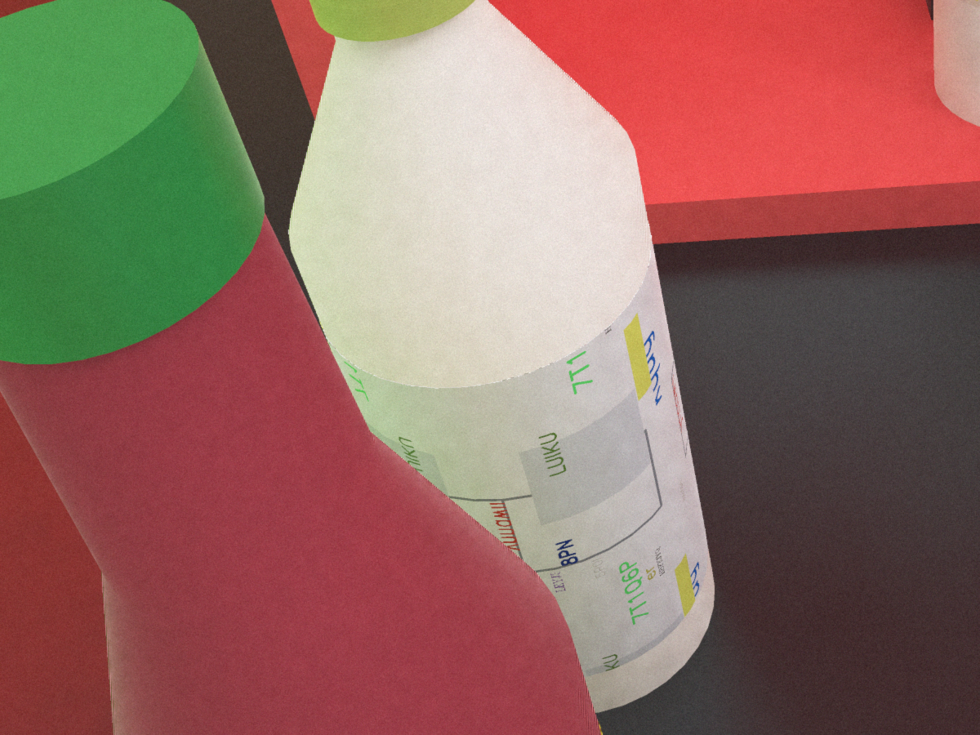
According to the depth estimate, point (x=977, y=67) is 416 mm from the camera.
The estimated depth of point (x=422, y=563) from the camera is 158 mm.
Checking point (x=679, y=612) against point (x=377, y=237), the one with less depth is point (x=377, y=237).
